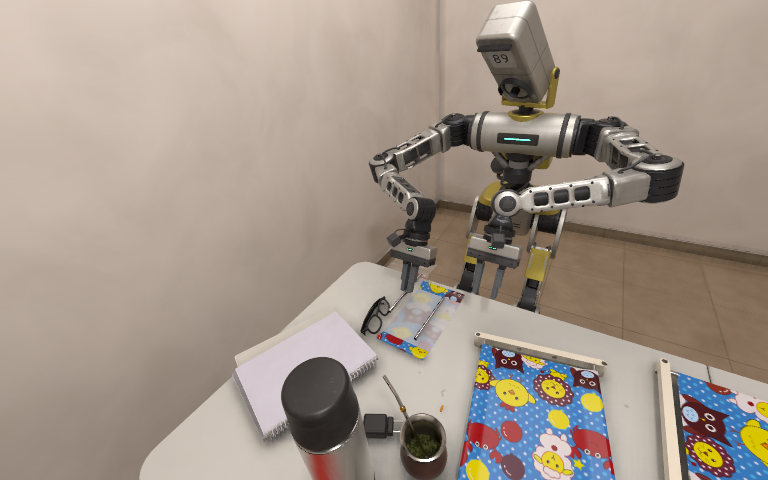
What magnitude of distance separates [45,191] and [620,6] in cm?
256.7

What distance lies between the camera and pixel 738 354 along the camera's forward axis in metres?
1.481

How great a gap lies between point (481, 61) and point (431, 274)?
150.4 cm

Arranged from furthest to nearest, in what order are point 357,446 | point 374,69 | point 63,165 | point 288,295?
point 374,69 > point 288,295 > point 63,165 > point 357,446

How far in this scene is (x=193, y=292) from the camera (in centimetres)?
114.2

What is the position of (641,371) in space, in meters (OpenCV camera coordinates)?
(0.538, 0.275, 0.671)

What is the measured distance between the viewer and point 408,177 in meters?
2.343

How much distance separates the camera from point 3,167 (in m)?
0.707

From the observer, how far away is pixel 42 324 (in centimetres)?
81.9

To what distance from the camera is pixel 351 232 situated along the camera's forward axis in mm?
1885

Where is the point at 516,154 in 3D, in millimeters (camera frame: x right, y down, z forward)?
(420, -271, 1017)

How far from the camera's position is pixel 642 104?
188.2 cm

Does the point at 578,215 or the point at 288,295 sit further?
the point at 578,215

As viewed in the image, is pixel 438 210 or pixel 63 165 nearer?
pixel 63 165

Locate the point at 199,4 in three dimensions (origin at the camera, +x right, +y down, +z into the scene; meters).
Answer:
(-0.552, -0.704, 0.960)

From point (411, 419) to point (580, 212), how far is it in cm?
234.6

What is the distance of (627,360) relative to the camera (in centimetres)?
69.5

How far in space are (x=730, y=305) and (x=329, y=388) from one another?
2346 mm

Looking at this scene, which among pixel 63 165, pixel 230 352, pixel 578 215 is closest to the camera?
pixel 63 165

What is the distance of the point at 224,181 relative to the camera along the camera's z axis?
45.25 inches

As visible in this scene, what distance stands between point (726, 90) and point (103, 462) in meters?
3.132

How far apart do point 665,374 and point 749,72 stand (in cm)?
195.8

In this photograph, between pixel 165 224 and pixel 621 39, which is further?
pixel 621 39
